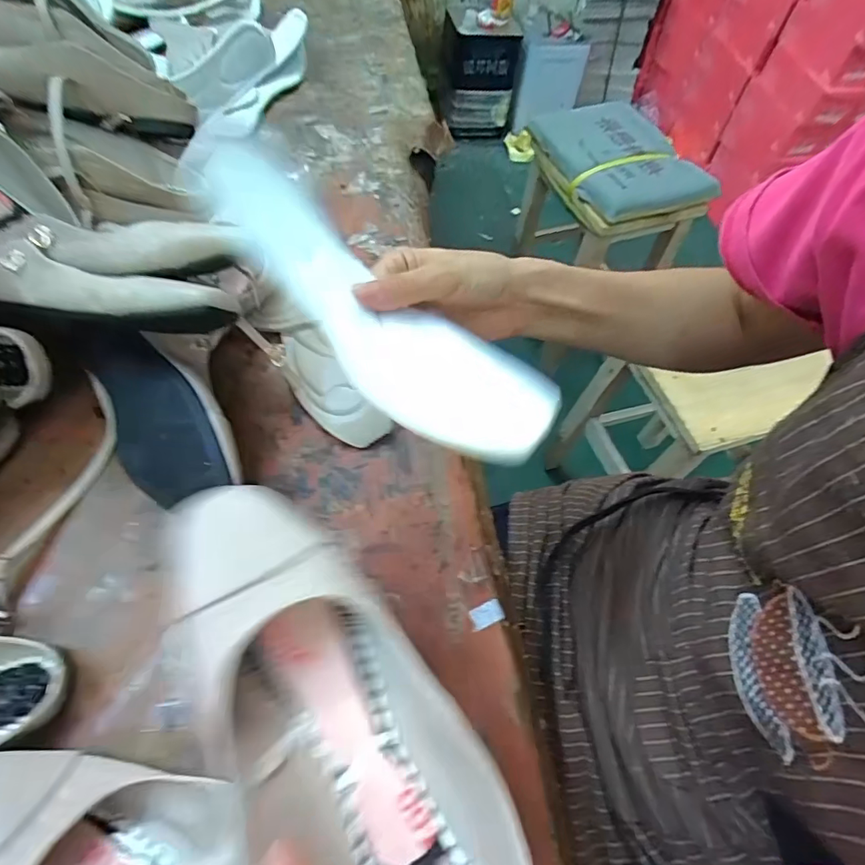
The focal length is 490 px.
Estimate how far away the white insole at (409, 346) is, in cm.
28.1
